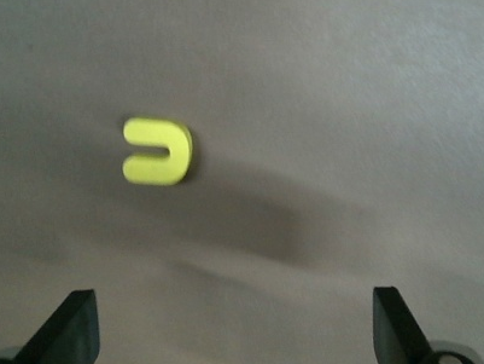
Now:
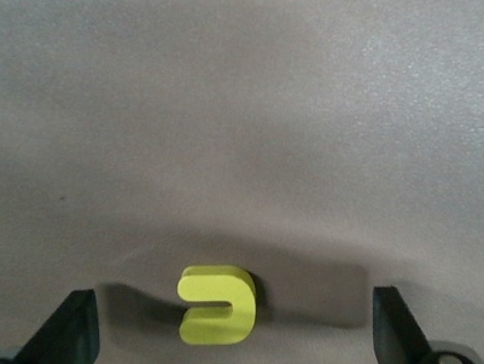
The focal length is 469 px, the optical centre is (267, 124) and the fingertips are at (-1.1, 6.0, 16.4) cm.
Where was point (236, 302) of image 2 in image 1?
[173, 148]
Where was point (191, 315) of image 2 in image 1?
[133, 157]
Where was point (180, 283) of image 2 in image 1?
[126, 127]
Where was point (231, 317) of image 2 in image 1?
[168, 161]
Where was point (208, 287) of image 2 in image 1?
[150, 132]
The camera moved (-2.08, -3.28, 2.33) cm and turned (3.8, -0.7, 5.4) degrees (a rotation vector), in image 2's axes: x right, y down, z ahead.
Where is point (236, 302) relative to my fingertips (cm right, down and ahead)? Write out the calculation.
Match in image 1: (173, 148)
Lens distortion: small
With the camera's turn undone = (173, 148) rotated by (-3.8, 0.7, -5.4) degrees = (183, 188)
Shift in y = 188 - 302 = -114 px
Pixels from centre = 188 - 124 = 64 px
Depth = (focal length × move down - pixels from centre × move ahead) / shift = (469 × (-3.28) - 64 × 2.33) / (-114) = (-1538.32 - 149.12) / (-114) = -1687.44 / (-114) = 14.8 cm
Right of the camera = (x - centre x) × depth / focal length = (236 - 267) × 14.8 / 469 = -1.0 cm
Down from the camera = (y - centre y) × depth / focal length = (302 - 124) × 14.8 / 469 = 5.6 cm
Offset = (right, down, depth) - fingertips = (-1.0, 5.6, 14.8) - (-1.1, 6.0, 16.4) = (0.1, -0.4, -1.6) cm
Would the fingertips close on that exact spot? yes
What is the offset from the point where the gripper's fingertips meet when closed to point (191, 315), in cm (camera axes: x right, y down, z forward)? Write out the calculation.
Match in image 1: (133, 157)
Lens distortion: small
With the camera's turn undone = (133, 157) rotated by (-3.8, 0.7, -5.4) degrees = (143, 201)
Shift in y = 201 - 315 = -114 px
Pixels from centre = 201 - 124 = 77 px
Depth = (focal length × move down - pixels from centre × move ahead) / shift = (469 × (-3.28) - 77 × 2.33) / (-114) = (-1538.32 - 179.41) / (-114) = -1717.73 / (-114) = 15.1 cm
Right of the camera = (x - centre x) × depth / focal length = (191 - 267) × 15.1 / 469 = -2.4 cm
Down from the camera = (y - centre y) × depth / focal length = (315 - 124) × 15.1 / 469 = 6.1 cm
Offset = (right, down, depth) - fingertips = (-2.4, 6.1, 15.1) - (-1.1, 6.0, 16.4) = (-1.3, 0.1, -1.3) cm
Would the fingertips close on that exact spot? yes
